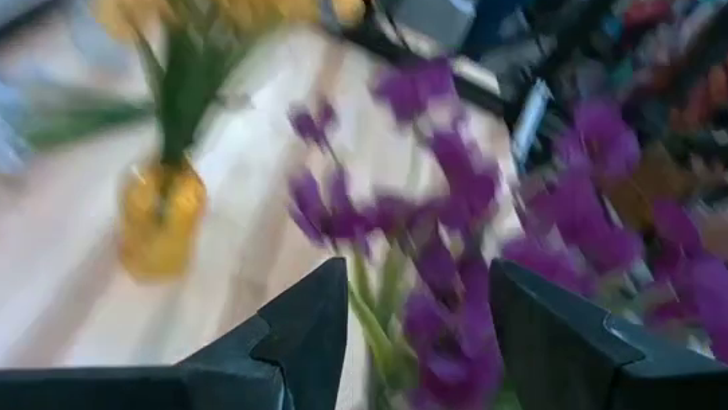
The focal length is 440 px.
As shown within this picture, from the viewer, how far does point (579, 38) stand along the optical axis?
763 mm

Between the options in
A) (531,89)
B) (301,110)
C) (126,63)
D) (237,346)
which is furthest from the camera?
(531,89)

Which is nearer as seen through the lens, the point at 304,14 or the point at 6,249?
the point at 304,14

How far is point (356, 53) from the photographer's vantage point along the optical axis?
0.815 m

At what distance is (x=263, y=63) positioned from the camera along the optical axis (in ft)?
2.201

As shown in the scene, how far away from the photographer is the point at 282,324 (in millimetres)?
72

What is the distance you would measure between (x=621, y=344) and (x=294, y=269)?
0.414 metres

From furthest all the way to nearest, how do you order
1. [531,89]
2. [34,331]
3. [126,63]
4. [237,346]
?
[531,89]
[126,63]
[34,331]
[237,346]

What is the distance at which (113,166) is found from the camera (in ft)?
1.462

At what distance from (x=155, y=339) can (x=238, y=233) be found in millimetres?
134

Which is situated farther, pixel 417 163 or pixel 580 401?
pixel 417 163

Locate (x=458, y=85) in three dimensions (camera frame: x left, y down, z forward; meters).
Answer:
(-0.195, -0.246, 0.888)

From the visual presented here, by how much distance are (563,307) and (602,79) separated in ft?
11.419

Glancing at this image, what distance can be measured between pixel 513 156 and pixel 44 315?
743mm

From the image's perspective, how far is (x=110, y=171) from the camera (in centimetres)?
44.1

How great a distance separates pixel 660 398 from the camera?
0.049m

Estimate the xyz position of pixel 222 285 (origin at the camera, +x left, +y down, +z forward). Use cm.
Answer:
(13.3, 7.6, 41.4)

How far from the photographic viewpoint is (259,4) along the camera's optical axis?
22.3 cm

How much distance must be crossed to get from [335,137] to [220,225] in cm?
23.4

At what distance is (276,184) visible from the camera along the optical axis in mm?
524

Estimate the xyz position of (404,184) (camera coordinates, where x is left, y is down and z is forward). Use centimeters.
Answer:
(-6.0, -2.9, 62.9)

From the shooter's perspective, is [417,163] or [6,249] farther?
[417,163]

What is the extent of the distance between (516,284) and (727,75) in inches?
111.73
